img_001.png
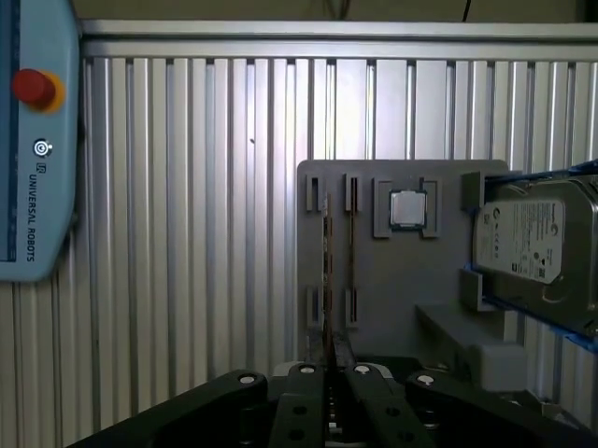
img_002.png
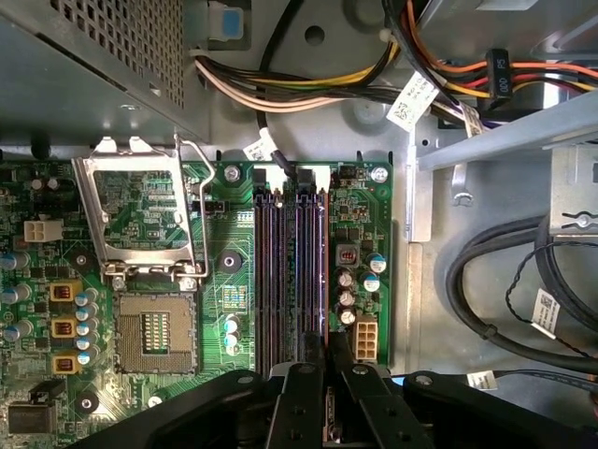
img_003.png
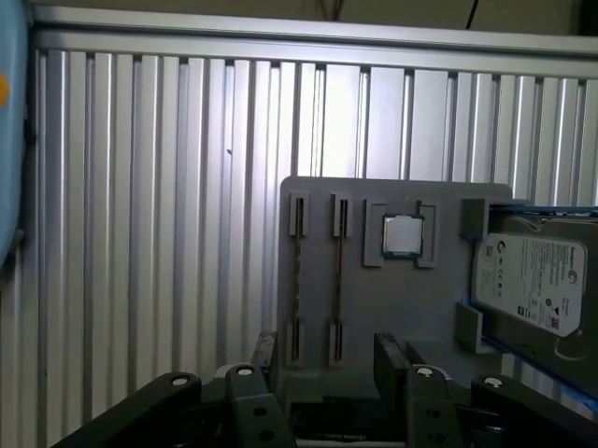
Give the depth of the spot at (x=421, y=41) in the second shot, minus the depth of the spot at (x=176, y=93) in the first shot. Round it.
-21 cm
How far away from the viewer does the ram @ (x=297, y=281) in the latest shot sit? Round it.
Roughly 32 cm
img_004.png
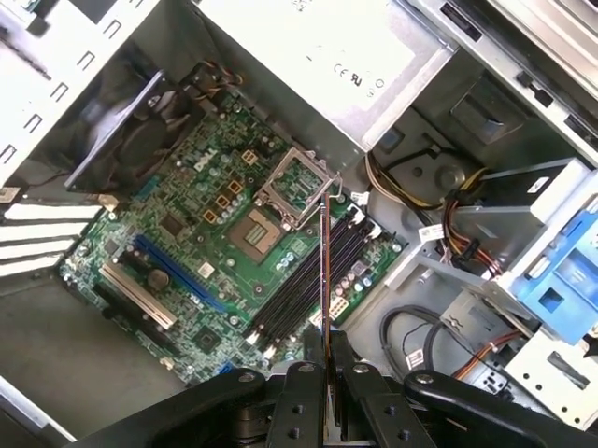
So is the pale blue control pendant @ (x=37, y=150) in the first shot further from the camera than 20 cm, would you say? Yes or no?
Yes
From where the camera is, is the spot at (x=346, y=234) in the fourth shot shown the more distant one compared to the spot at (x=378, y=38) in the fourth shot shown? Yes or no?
Yes
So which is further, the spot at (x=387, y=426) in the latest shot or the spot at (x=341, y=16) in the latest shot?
The spot at (x=341, y=16) in the latest shot
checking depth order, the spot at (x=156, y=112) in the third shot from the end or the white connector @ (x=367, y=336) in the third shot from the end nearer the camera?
The spot at (x=156, y=112) in the third shot from the end
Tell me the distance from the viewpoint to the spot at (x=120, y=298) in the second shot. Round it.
Roughly 18 cm
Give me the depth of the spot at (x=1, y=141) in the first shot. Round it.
Roughly 33 cm
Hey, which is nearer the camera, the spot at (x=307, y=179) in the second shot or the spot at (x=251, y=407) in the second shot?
The spot at (x=251, y=407) in the second shot
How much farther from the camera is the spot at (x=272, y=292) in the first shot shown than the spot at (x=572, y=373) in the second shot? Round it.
18 cm
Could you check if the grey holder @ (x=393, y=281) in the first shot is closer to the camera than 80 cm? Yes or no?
Yes
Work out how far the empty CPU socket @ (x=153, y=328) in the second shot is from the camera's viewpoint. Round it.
Roughly 19 cm
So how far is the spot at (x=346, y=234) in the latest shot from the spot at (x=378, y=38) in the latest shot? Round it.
Roughly 18 cm
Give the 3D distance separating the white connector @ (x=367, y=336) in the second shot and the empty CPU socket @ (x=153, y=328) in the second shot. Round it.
Roughly 11 cm
